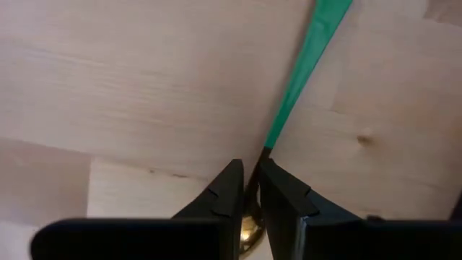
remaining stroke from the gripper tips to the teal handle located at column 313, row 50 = 13 mm
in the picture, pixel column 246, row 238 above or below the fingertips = below
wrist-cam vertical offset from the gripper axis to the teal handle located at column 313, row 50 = 52 mm up
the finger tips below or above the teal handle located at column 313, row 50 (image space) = below
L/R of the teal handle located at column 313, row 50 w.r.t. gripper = right
